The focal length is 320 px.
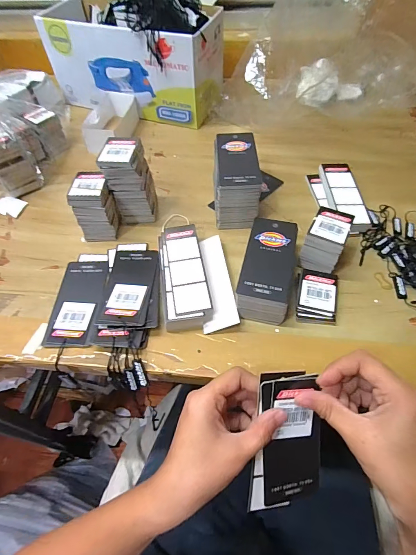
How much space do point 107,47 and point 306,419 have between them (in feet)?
1.883

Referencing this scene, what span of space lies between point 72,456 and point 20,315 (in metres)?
0.911

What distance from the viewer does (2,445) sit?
1.076 metres

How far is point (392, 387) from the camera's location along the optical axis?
213 millimetres

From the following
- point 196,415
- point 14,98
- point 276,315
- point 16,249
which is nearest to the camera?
point 196,415

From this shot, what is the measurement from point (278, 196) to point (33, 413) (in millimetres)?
782

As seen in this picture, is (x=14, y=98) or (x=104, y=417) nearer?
(x=14, y=98)

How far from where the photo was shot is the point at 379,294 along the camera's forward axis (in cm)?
34.9

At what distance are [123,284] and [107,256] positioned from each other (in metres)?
0.058

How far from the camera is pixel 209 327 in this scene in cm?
32.9

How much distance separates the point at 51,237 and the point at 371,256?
0.393m

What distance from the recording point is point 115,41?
48.2cm

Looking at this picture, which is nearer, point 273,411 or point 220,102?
point 273,411

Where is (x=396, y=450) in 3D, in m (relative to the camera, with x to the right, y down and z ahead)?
(0.120, 0.110, 0.205)

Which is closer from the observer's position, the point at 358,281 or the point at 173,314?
the point at 173,314

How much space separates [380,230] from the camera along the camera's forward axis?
0.400 metres

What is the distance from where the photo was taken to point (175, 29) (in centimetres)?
45.5

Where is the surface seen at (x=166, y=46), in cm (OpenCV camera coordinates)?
(-6.0, -33.2, 46.4)

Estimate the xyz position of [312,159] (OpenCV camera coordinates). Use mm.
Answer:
(158, -179, 489)

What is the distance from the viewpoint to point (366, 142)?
0.506 metres

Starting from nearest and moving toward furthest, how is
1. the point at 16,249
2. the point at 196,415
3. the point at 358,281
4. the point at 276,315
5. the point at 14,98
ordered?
the point at 196,415 → the point at 276,315 → the point at 358,281 → the point at 16,249 → the point at 14,98

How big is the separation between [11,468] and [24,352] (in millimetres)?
1059

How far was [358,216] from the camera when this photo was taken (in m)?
0.396
